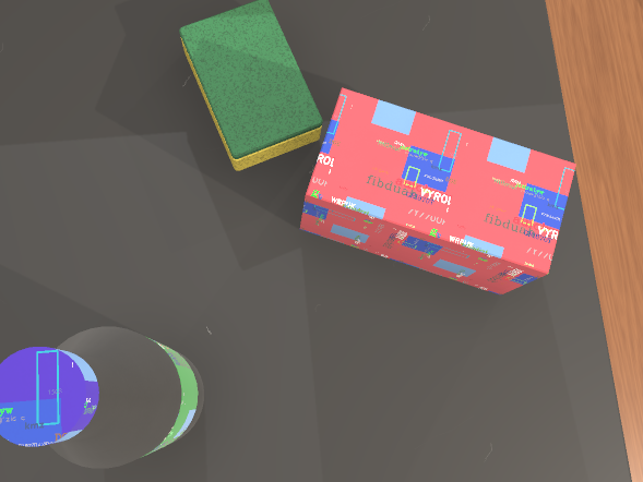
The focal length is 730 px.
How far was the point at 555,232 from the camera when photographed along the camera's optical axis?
0.395 m

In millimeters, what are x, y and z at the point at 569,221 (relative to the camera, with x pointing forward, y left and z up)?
(486, -165, 13)

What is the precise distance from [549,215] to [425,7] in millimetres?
197

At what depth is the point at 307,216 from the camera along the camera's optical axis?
435 mm

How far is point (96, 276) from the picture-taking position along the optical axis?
458 mm

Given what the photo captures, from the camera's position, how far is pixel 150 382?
0.293m

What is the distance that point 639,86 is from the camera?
4.125 ft

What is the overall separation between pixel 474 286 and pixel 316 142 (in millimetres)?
141

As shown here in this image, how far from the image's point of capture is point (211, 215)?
0.471 m

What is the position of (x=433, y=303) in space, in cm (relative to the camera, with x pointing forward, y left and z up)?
(46.9, -7.3, -4.0)

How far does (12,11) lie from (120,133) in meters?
0.116

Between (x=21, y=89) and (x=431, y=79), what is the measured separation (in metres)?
0.277

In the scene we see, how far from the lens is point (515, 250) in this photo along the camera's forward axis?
392 millimetres

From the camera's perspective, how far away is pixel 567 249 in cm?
48.2

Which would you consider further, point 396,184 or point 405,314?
point 405,314

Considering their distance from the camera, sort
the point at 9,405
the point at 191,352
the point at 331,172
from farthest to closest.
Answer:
the point at 191,352 > the point at 331,172 > the point at 9,405

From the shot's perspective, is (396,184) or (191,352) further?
(191,352)

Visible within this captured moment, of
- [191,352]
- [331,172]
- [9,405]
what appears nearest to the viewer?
[9,405]

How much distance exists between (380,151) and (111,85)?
201 mm

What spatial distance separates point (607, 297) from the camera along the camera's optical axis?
1.175 meters

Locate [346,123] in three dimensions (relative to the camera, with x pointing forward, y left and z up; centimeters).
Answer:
(40.1, -1.4, 6.5)

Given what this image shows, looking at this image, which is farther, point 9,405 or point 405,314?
point 405,314

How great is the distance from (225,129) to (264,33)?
0.070 meters
